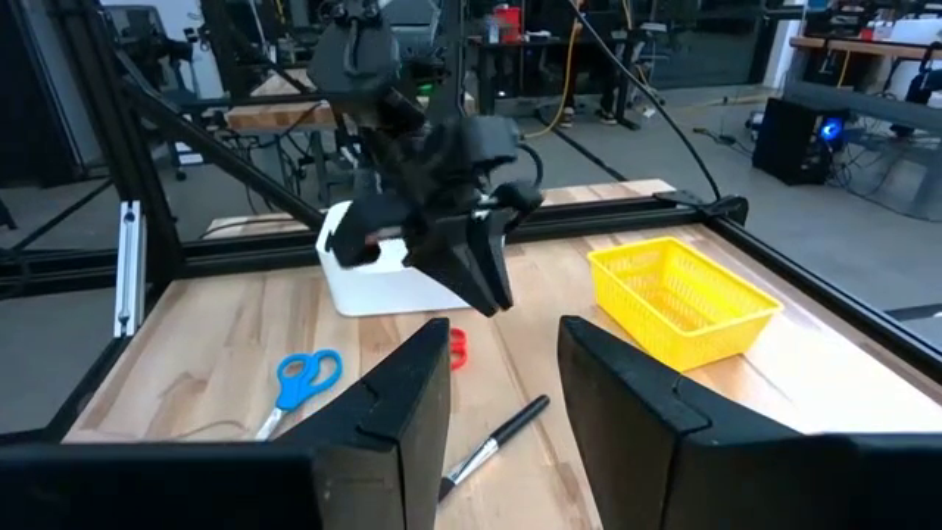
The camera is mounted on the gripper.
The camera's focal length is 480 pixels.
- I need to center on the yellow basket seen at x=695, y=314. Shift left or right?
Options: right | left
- right
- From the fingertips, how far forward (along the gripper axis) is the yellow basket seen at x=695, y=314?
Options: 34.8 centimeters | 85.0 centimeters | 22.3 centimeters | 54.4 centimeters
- 34.8 centimeters
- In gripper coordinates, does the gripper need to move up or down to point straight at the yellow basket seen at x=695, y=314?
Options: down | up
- down
